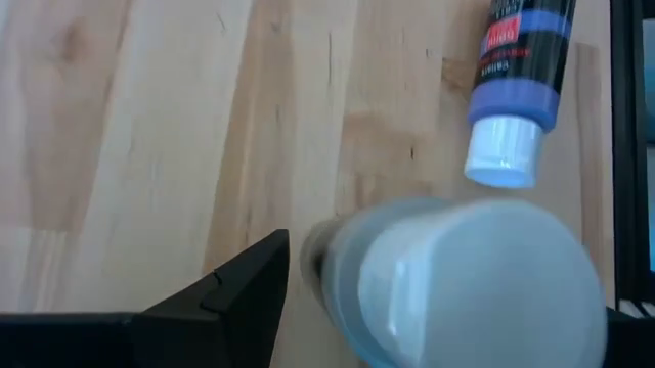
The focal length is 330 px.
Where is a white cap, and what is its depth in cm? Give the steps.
Pixel: (508, 134)
Edge pixels: (470, 145), (538, 157)
Size in the image = √((538 - 470)² + (157 - 145)²) = 69 px
Actual size ≈ 2.7 cm
Distance = focal length × actual size / size in the image = 330 × 2.7 / 69 = 12.9 cm
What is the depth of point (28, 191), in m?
0.12
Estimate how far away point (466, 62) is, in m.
0.16
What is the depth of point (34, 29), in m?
0.12
